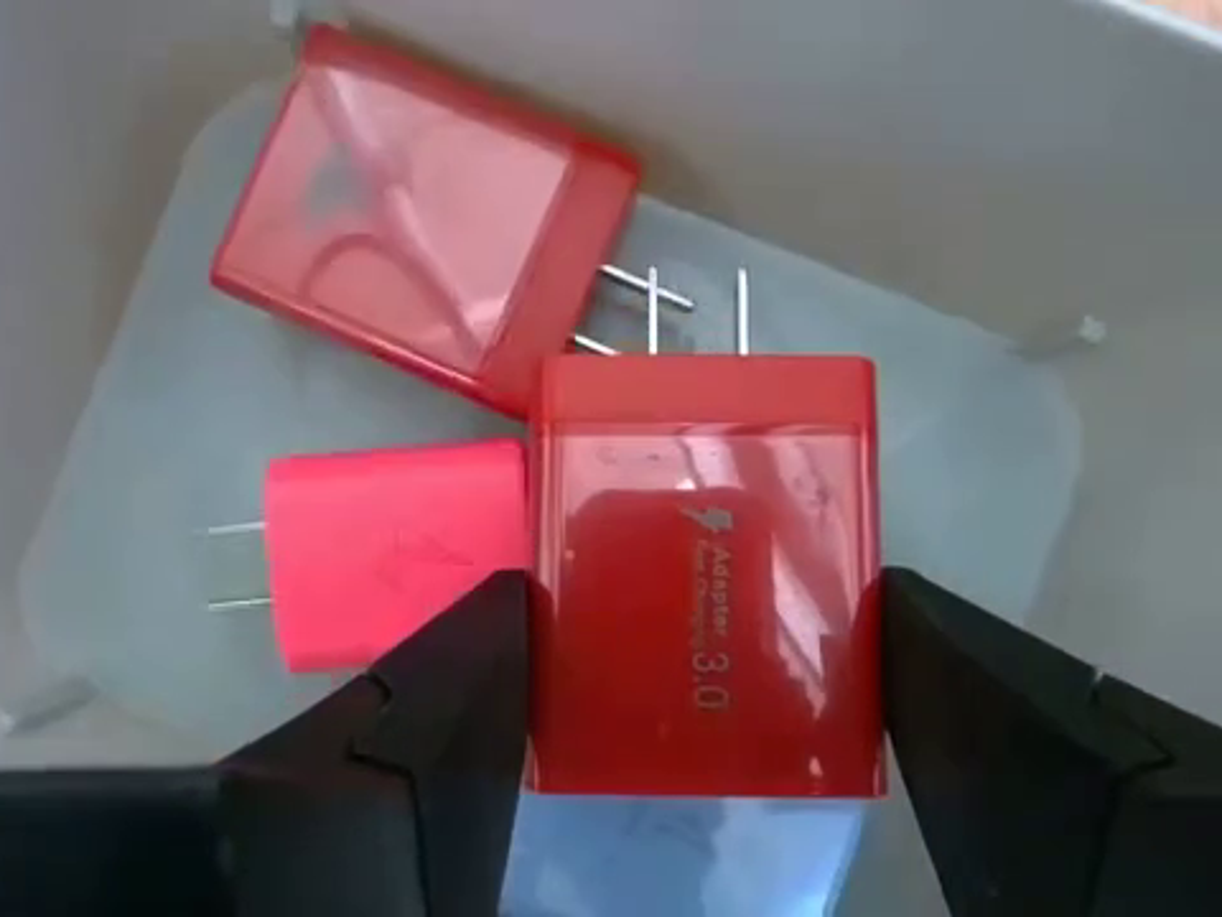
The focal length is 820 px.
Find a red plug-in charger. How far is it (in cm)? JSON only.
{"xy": [703, 454], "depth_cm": 9.9}
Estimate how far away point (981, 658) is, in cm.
7.7
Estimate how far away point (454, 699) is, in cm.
6.9
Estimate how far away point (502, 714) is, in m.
0.082
